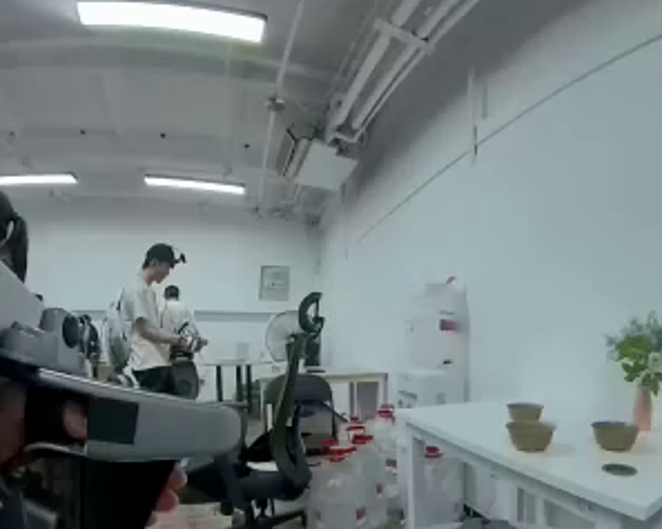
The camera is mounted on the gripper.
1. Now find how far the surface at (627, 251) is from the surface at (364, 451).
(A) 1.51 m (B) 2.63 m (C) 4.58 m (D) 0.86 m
(A) 1.51 m
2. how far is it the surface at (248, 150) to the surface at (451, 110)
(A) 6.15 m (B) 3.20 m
(B) 3.20 m
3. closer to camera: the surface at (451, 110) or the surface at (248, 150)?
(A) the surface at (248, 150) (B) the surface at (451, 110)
(B) the surface at (451, 110)
